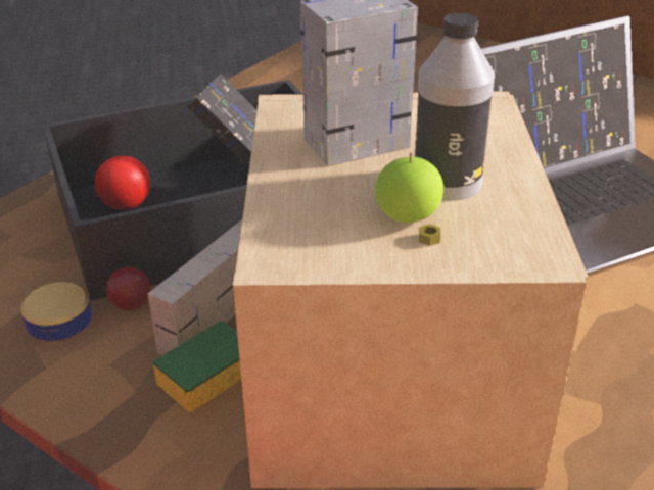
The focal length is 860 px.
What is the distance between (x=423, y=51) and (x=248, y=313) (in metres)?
1.187

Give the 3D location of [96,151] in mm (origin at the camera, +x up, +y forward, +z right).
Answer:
(147, 1346, -363)

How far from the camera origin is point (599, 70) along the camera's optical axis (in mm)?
1374

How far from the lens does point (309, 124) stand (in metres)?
0.918

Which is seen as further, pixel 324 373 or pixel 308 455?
pixel 308 455

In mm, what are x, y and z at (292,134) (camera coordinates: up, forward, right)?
(123, 957, -38)

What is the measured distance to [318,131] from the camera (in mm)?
897

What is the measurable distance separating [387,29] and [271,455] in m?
0.437

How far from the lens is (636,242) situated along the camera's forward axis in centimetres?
122.0

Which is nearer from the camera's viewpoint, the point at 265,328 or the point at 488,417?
the point at 265,328

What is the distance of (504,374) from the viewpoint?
796 mm

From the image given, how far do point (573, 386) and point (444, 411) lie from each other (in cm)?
25.2

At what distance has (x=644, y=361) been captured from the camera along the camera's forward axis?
1039 mm

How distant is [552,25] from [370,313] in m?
1.198

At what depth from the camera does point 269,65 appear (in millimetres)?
1761

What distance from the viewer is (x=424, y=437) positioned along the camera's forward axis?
84.5 cm
